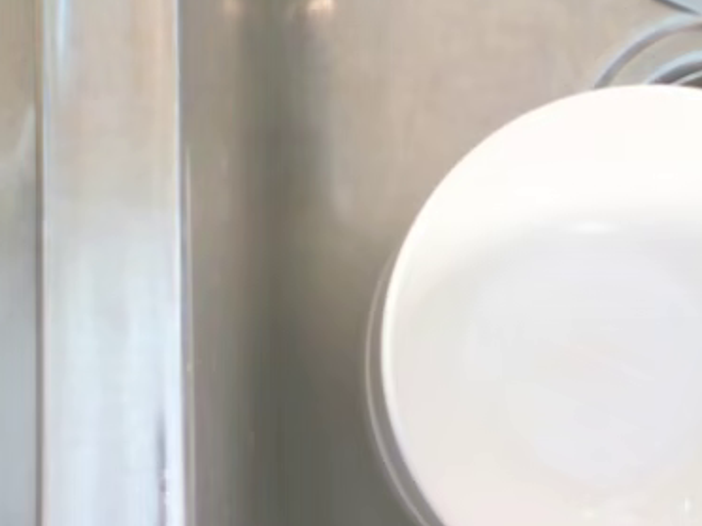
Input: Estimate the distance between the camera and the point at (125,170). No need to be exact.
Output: 221 mm
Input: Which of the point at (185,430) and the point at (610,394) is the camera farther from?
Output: the point at (610,394)
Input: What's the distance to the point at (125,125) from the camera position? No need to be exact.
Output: 222 mm
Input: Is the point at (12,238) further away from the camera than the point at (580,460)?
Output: yes
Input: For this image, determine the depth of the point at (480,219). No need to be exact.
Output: 314 mm
